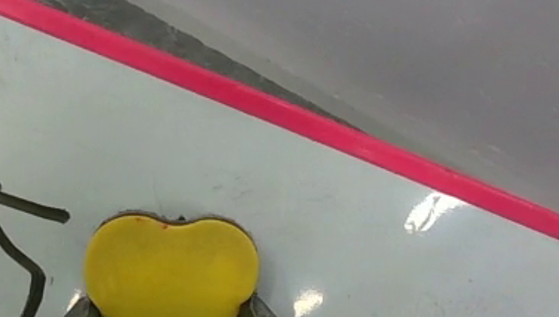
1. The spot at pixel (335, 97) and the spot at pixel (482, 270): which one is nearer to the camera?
the spot at pixel (482, 270)
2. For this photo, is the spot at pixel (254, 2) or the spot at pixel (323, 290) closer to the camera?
the spot at pixel (323, 290)
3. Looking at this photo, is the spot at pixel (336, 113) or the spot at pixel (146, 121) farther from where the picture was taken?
the spot at pixel (336, 113)
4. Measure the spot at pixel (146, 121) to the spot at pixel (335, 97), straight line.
about 321 mm
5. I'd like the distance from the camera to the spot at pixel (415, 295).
about 156 mm
